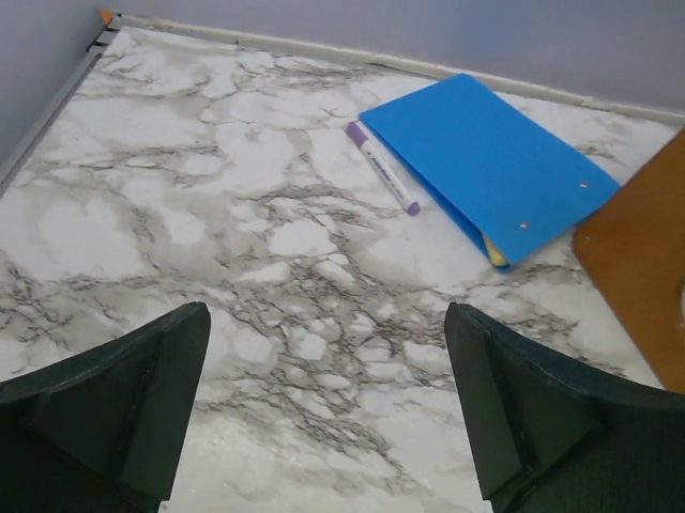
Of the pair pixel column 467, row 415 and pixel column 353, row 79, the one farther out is pixel column 353, row 79.
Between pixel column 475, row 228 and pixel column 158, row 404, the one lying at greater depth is pixel column 475, row 228.
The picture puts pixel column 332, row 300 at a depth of fourteen inches.
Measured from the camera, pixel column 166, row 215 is fifteen inches away.
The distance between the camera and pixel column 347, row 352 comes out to thirteen inches.
